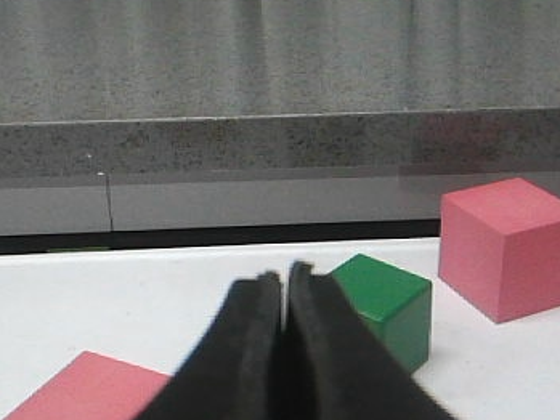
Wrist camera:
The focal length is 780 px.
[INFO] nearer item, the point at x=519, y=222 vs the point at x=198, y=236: The point at x=519, y=222.
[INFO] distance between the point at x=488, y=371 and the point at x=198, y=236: 9 inches.
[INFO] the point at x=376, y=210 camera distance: 22 inches.
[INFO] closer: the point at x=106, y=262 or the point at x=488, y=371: The point at x=488, y=371.
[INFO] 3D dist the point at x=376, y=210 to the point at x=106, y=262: 8 inches.
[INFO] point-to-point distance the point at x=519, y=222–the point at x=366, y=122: 5 inches.
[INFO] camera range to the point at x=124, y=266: 21 inches.
